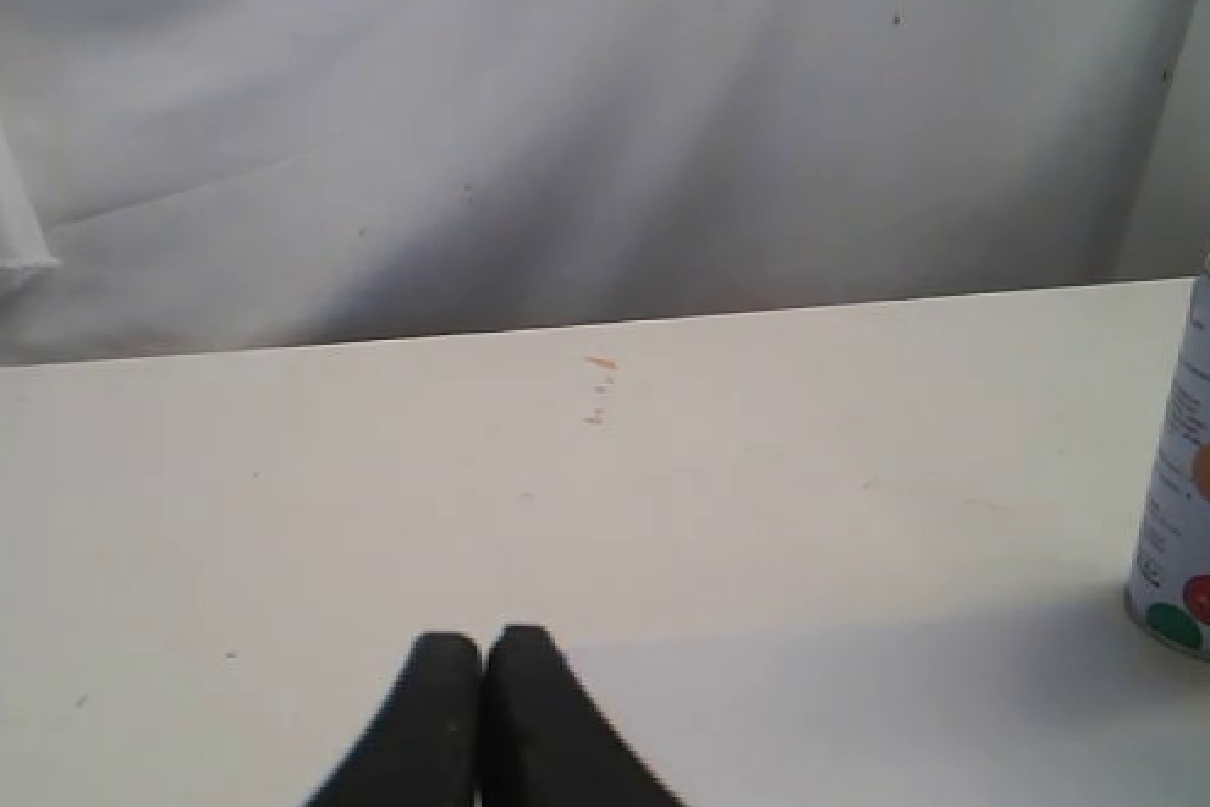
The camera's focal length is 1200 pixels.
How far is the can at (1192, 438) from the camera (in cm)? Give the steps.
True size ≈ 12.5 cm
Edges: (1192, 297), (1192, 651)
Size in pixels = 651 - 297 = 354 px
Depth = focal length · true size / size in pixels = 1200 · 12.5 / 354 = 42.4 cm
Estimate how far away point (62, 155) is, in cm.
80.8
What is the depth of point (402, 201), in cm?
81.4
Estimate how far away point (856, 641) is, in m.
0.444
